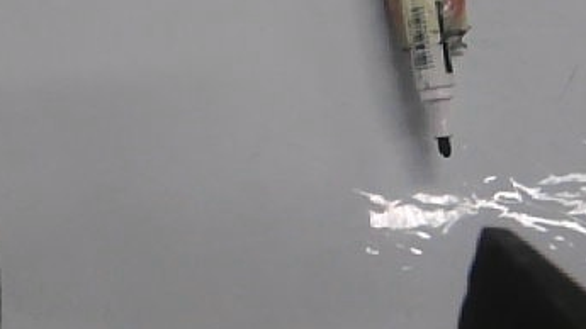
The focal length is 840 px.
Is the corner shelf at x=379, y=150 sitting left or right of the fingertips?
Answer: No corner shelf in this image.
